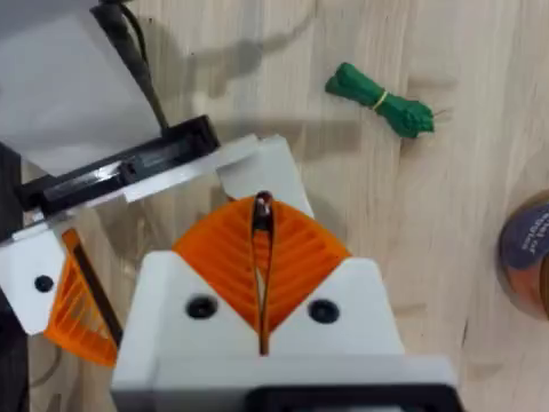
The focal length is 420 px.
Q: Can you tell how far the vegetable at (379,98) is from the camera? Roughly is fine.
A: 38 cm
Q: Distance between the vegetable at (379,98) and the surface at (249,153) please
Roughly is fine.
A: 21 cm
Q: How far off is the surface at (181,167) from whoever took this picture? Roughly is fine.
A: 20 cm
